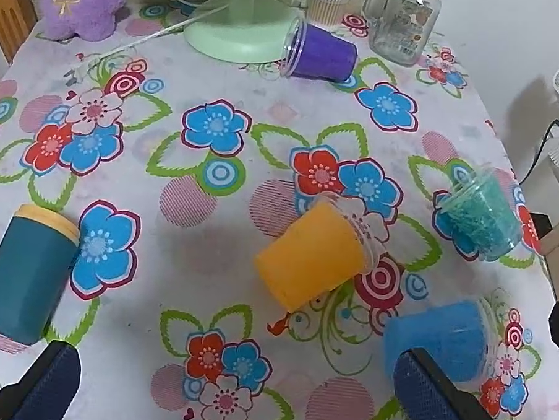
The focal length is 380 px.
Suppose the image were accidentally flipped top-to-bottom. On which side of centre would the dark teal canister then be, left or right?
Left.
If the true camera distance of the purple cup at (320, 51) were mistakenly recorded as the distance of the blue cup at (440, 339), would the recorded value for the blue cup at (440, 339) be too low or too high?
Too high.
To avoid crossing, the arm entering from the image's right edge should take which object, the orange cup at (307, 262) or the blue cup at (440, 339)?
The blue cup.
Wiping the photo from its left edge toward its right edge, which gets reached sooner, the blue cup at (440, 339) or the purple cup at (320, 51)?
The purple cup.
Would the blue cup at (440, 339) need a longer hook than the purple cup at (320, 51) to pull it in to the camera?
No.
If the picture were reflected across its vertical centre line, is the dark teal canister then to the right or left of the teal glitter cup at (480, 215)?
Right.
